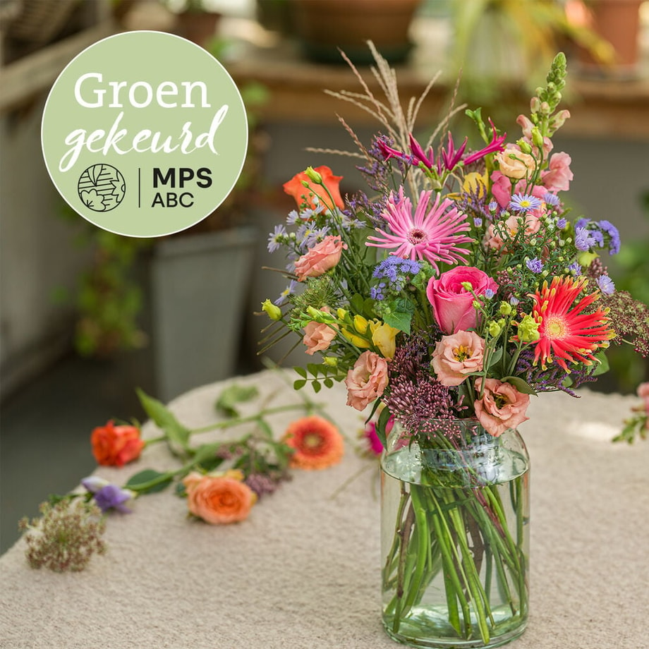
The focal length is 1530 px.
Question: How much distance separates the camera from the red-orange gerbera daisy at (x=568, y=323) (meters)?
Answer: 1.61m.

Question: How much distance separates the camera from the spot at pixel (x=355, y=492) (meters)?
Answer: 2.13m.

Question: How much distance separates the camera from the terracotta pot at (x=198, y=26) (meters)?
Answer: 3.93m.

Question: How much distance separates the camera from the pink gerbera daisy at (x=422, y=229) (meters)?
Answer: 1.63m.

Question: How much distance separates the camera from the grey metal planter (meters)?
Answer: 3.77m.

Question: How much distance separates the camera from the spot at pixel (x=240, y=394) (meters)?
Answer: 2.41m.

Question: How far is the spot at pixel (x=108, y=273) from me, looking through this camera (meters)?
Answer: 4.08m.

